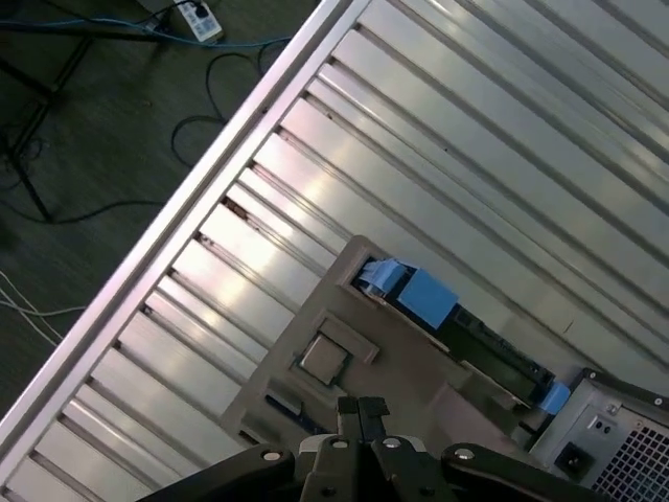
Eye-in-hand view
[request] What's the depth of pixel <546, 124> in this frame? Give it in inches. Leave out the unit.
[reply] 15.0
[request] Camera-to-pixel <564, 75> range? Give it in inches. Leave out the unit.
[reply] 15.1
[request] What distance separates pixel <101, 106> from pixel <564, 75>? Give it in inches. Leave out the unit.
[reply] 48.9
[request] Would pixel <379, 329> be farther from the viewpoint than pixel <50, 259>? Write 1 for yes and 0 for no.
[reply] 0
